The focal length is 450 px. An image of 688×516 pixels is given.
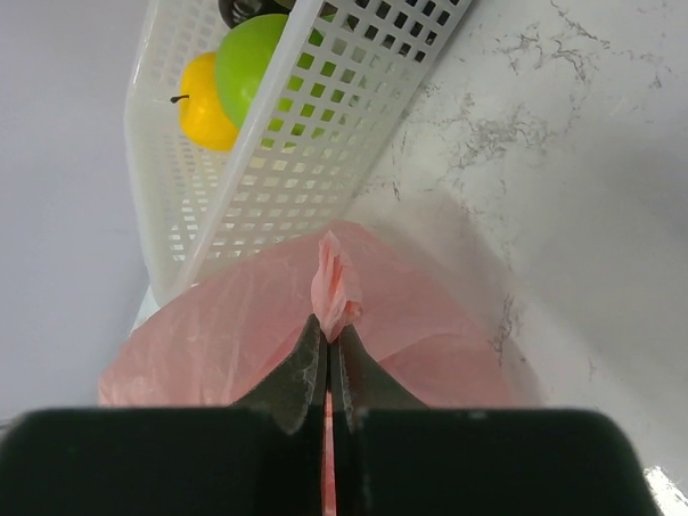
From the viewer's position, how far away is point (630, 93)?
17.1 cm

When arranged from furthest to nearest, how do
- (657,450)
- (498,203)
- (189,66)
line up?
(189,66), (498,203), (657,450)

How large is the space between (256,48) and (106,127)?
1.033 feet

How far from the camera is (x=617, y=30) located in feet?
0.583

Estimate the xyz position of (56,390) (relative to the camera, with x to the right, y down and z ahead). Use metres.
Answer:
(-0.512, 0.235, 0.774)

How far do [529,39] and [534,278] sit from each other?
112mm

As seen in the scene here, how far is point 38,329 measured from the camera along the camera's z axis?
25.85 inches

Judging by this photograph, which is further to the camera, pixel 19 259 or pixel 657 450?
pixel 19 259

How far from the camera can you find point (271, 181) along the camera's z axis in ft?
0.733

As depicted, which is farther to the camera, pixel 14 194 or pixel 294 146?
pixel 14 194

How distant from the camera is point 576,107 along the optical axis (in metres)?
0.187

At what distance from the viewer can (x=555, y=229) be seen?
189 millimetres

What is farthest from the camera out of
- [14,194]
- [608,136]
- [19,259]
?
[19,259]

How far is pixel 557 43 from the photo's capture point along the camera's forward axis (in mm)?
197

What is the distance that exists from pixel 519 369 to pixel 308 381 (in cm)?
13.6

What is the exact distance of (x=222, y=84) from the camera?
0.282 metres

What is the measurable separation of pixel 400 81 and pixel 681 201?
0.459 ft

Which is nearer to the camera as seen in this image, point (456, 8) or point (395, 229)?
point (456, 8)

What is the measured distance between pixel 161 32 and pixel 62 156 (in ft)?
0.713

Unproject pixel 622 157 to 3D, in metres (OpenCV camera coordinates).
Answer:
(0.107, -0.038, 0.171)

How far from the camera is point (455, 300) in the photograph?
224 millimetres

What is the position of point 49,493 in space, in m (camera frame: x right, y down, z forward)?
(-0.020, 0.016, 0.030)
